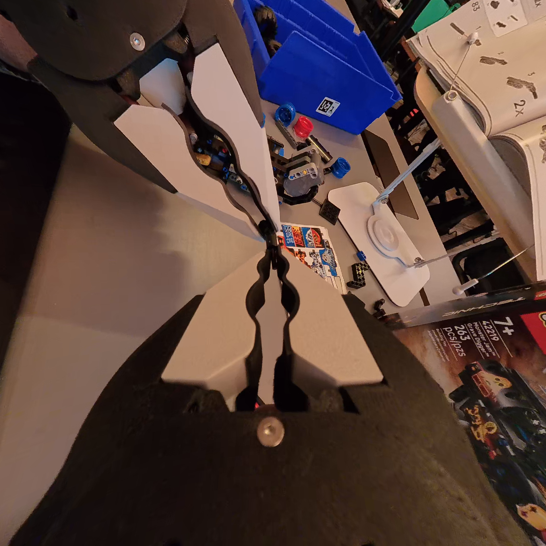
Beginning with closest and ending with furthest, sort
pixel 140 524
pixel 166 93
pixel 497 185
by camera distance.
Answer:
1. pixel 140 524
2. pixel 166 93
3. pixel 497 185

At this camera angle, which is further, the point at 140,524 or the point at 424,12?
the point at 424,12

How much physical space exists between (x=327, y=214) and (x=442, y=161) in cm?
230.3

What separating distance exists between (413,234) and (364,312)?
0.48 metres

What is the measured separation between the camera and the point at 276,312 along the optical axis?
0.25 metres

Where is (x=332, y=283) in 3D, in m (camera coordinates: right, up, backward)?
(0.081, -0.015, -0.311)

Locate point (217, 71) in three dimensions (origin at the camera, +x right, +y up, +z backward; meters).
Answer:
(-0.028, 0.101, -0.115)

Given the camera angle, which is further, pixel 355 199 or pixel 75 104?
pixel 355 199

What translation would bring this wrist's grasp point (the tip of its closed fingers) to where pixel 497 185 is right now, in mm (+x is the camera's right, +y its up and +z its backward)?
(241, 79, -94)

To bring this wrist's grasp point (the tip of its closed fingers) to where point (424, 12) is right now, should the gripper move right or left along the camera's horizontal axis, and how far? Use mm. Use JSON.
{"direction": "right", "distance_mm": 1404}

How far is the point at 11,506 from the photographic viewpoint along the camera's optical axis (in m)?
0.12

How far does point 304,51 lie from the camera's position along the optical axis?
1.105 ft

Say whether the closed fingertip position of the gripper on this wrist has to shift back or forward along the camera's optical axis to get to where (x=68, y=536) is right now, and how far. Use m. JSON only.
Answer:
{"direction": "back", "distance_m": 0.116}

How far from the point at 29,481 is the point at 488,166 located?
0.46 m

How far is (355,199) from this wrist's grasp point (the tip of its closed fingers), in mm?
330

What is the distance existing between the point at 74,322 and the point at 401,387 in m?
0.21

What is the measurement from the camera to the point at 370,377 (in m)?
0.06

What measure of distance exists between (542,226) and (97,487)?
0.35m

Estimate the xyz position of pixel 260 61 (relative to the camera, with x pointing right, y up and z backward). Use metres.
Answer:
(-0.019, 0.335, -0.363)

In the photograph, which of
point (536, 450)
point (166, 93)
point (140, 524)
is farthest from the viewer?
point (536, 450)

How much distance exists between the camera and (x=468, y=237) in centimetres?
166.0

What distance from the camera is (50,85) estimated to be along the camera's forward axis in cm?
10.1

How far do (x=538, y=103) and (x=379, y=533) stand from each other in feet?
1.28

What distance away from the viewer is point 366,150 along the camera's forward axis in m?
0.53

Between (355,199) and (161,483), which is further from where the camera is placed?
(355,199)

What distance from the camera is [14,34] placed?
0.12 m

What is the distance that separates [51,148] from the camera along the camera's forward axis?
191 millimetres
